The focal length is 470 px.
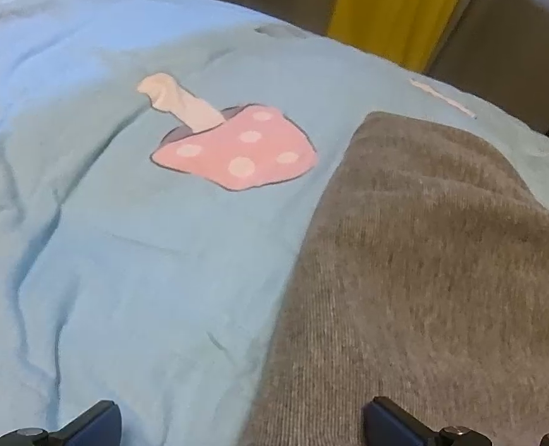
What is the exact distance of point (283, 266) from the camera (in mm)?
246

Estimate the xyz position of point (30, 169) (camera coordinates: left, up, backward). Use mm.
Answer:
(140, 35, -248)

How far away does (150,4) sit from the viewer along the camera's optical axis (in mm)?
454

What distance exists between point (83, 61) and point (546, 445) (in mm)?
370

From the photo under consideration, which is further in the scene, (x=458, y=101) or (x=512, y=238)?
(x=458, y=101)

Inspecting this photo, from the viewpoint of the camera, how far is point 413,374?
0.502 feet

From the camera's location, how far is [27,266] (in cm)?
20.5

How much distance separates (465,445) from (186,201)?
0.676 ft

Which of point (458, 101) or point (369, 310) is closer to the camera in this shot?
point (369, 310)

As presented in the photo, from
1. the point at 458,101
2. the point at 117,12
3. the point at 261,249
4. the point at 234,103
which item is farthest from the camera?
the point at 458,101

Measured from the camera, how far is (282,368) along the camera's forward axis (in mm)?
151

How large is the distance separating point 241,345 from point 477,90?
1.176 metres

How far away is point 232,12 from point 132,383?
0.454 m

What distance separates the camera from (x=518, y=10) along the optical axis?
3.253ft

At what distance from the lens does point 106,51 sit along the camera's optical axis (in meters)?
0.352

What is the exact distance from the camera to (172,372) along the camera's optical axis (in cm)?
18.9

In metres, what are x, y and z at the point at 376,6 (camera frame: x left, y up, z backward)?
(-0.250, 0.530, -1.046)

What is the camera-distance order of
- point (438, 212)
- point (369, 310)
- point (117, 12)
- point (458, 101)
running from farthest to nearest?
point (458, 101) > point (117, 12) > point (438, 212) > point (369, 310)

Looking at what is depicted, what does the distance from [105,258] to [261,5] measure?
1.025 m

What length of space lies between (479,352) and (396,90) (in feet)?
1.060

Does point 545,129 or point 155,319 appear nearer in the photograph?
point 155,319

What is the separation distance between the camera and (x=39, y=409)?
0.157 metres

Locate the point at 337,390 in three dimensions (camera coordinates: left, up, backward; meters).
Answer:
(-0.020, -0.052, -0.142)
